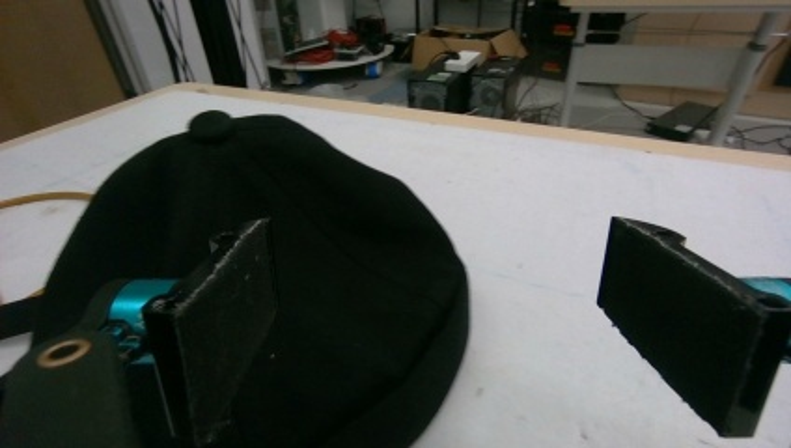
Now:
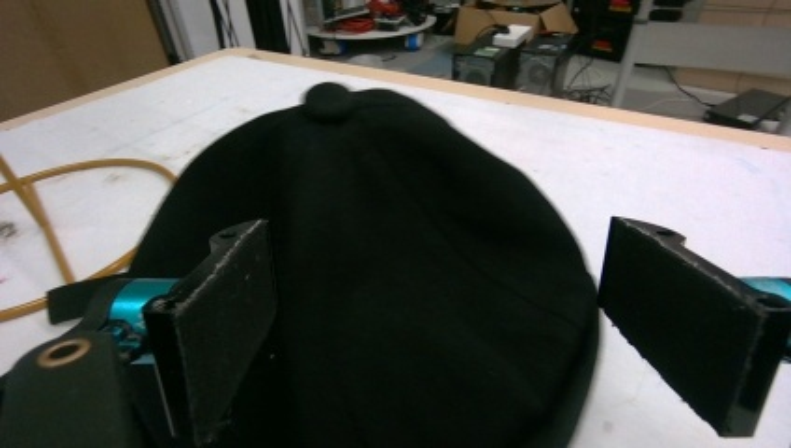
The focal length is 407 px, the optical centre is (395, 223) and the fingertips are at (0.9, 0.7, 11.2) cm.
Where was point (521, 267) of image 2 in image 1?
[393, 258]
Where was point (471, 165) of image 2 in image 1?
[340, 173]
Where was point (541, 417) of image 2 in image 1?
[401, 378]
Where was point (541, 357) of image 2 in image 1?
[402, 330]
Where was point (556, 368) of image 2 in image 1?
[414, 339]
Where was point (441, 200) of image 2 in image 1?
[318, 204]
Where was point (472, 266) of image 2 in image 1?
[349, 259]
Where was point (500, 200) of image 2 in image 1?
[369, 202]
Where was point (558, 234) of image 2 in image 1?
[430, 229]
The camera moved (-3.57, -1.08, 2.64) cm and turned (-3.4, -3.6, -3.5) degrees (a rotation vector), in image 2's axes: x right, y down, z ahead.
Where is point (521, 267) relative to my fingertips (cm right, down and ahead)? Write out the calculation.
Match in image 1: (393, 258)
Lens distortion: small
Corrected for the turn = (393, 258) rotated by (3.4, 3.6, 3.5) degrees = (417, 234)
Disparity in x = 417 - 521 = -104 px
Pixels from centre = 417 - 395 = 22 px
Depth = (focal length * move right - pixels from centre * move ahead) / disparity = (407 * (-3.57) - 22 * 2.64) / (-104) = (-1452.99 - 58.08) / (-104) = -1511.07 / (-104) = 14.5 cm
Right of the camera = (x - centre x) * depth / focal length = (521 - 395) * 14.5 / 407 = 4.5 cm
Down from the camera = (y - centre y) * depth / focal length = (267 - 223) * 14.5 / 407 = 1.6 cm
Offset = (right, down, depth) - fingertips = (4.5, 1.6, 14.5) - (0.9, 0.7, 11.2) = (3.6, 0.9, 3.3) cm
Between the fingers? no
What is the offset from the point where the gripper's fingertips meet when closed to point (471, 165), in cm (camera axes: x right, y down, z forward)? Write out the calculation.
Match in image 1: (340, 173)
Lens distortion: small
Corrected for the turn = (340, 173) rotated by (3.4, 3.6, 3.5) degrees = (369, 146)
Disparity in x = 369 - 471 = -102 px
Pixels from centre = 369 - 395 = -26 px
Depth = (focal length * move right - pixels from centre * move ahead) / disparity = (407 * (-3.57) - (-26) * 2.64) / (-102) = (-1452.99 - (-68.64)) / (-102) = -1384.35 / (-102) = 13.6 cm
Right of the camera = (x - centre x) * depth / focal length = (471 - 395) * 13.6 / 407 = 2.5 cm
Down from the camera = (y - centre y) * depth / focal length = (165 - 223) * 13.6 / 407 = -1.9 cm
Offset = (right, down, depth) - fingertips = (2.5, -1.9, 13.6) - (0.9, 0.7, 11.2) = (1.6, -2.6, 2.4) cm
Between the fingers? no
